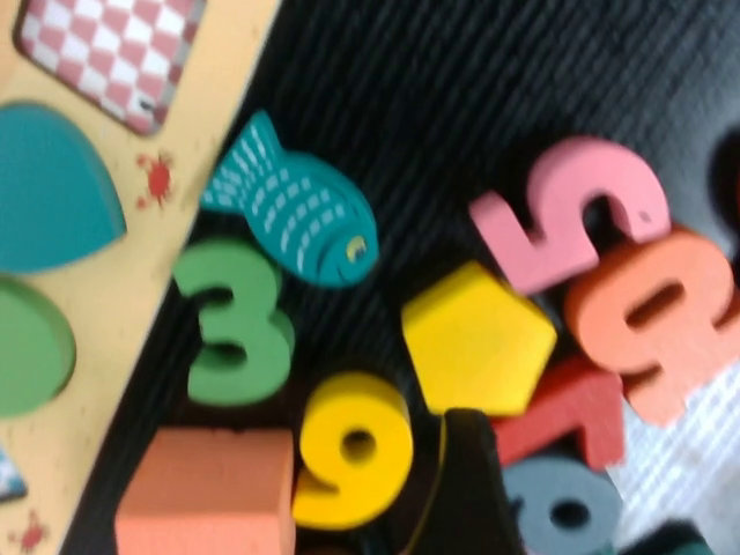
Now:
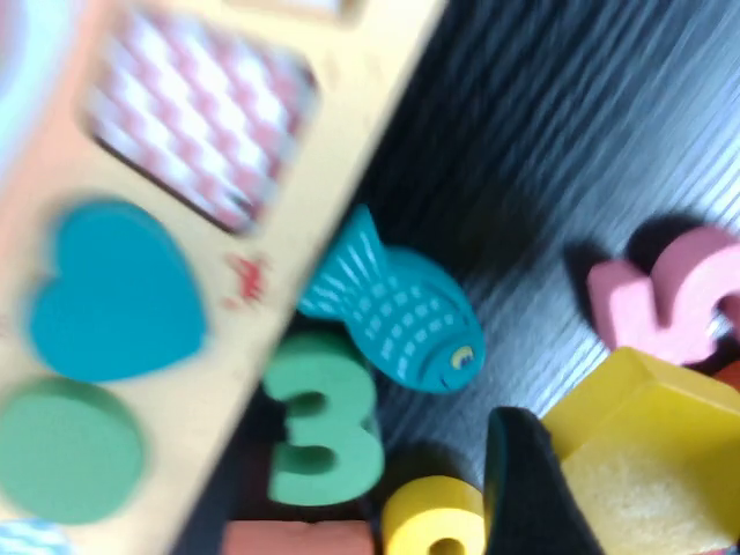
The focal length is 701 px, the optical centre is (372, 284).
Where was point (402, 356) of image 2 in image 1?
[300, 248]
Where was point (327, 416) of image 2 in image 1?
[234, 310]
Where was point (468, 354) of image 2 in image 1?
[361, 245]
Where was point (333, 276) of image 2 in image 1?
[230, 171]
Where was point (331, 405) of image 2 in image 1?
[236, 298]
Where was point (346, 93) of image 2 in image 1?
[234, 0]
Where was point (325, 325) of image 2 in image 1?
[233, 226]
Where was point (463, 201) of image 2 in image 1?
[352, 106]
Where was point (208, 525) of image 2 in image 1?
[137, 429]
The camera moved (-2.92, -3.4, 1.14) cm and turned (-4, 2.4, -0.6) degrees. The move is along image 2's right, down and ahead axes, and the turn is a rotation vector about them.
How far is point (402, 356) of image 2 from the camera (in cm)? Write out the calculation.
Same point in image 1: (300, 248)
Lens distortion: small
Corrected for the turn = (300, 248) rotated by (4, -2.4, 0.6) degrees = (270, 197)
Shift in y = 197 − 356 = -159 px
Pixels from centre = 197 − 284 = -87 px
Depth = (focal length × move down − pixels from centre × move ahead) ÷ shift = (701 × (-3.4) − (-87) × 1.14) ÷ (-159) = (-2383.4 − (-99.18)) ÷ (-159) = -2284.22 ÷ (-159) = 14.4 cm
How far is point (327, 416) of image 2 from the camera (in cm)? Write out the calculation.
Same point in image 1: (234, 310)
Lens distortion: small
Corrected for the turn = (234, 310) rotated by (4, -2.4, 0.6) degrees = (203, 259)
Shift in y = 259 − 416 = -157 px
Pixels from centre = 259 − 284 = -25 px
Depth = (focal length × move down − pixels from centre × move ahead) ÷ shift = (701 × (-3.4) − (-25) × 1.14) ÷ (-157) = (-2383.4 − (-28.5)) ÷ (-157) = -2354.9 ÷ (-157) = 15.0 cm
